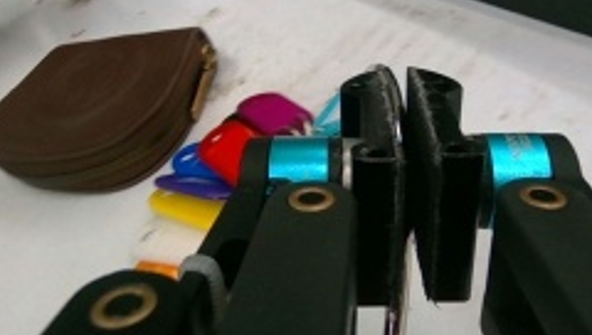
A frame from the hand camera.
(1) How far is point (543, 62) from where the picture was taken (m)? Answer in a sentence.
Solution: I'd say 0.193 meters.
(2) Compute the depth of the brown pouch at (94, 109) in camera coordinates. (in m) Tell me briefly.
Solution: Looks like 0.248 meters.
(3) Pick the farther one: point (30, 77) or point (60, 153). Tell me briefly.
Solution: Probably point (30, 77).
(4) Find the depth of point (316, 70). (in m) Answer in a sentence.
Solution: It's 0.244 meters away.
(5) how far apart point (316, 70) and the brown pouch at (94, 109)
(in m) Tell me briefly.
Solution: About 0.100 meters apart.
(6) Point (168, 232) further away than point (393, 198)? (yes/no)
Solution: yes
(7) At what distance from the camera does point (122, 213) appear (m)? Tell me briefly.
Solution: About 0.237 meters from the camera.
